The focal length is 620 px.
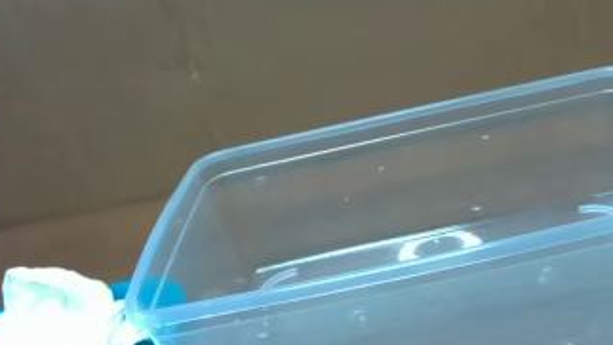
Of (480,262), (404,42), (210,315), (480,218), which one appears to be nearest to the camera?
(480,262)

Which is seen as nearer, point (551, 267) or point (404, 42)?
point (551, 267)

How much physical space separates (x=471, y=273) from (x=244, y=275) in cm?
24.1

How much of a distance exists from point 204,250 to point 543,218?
0.796 ft

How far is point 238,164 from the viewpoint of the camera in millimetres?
447

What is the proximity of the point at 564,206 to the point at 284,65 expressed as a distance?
0.971ft

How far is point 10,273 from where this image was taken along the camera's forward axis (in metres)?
0.444

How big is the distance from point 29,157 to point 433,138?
441 mm

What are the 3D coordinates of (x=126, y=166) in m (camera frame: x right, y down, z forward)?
(-0.181, -0.006, 0.668)

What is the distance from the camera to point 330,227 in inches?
18.33

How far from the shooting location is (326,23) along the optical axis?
0.581m

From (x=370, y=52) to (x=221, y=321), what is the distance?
365 mm

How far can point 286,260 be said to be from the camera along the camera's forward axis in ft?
1.573

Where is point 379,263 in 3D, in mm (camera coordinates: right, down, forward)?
(55, 67, 450)

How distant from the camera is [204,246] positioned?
16.47 inches

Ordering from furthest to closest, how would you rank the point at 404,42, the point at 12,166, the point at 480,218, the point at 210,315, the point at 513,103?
the point at 12,166
the point at 404,42
the point at 480,218
the point at 513,103
the point at 210,315

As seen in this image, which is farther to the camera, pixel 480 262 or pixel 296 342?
pixel 296 342

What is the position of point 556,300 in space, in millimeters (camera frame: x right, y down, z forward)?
(119, 61, 281)

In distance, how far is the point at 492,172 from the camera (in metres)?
0.438

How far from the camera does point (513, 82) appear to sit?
59.1 centimetres

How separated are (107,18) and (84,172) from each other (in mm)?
169

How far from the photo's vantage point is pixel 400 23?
0.574 m

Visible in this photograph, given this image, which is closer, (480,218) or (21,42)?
(480,218)
